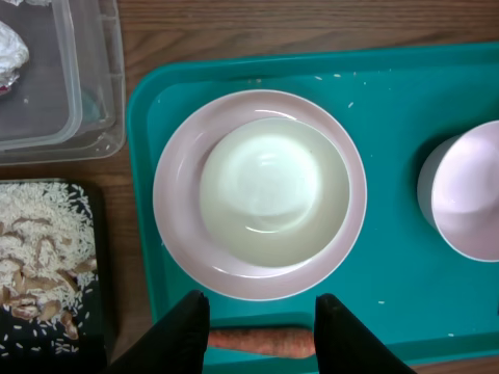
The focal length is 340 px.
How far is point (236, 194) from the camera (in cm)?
30.5
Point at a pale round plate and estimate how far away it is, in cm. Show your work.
Position in the image: (248, 282)
Opposite edges: (153, 195), (366, 195)
Span in the image = 366 - 153 = 213 px
Actual span ≈ 18.7 cm
Distance from the camera = focal length × actual span / span in the image = 340 × 18.7 / 213 = 29.8 cm
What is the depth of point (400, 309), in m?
0.34
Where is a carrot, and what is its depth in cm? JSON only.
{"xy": [284, 342], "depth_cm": 31.4}
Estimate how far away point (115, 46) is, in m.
0.28
